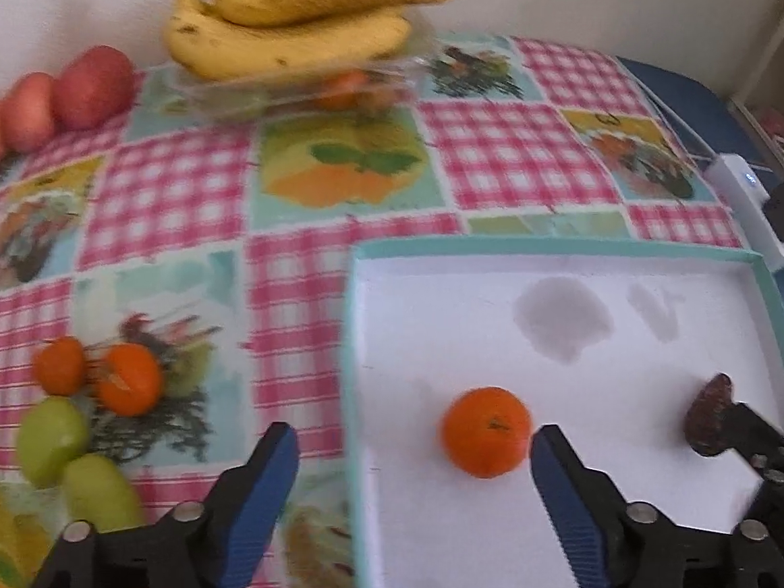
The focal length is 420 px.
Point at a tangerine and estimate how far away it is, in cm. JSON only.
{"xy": [488, 422], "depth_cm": 15.9}
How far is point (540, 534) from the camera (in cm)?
17.1
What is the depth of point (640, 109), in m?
0.34
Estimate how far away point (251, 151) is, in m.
0.25
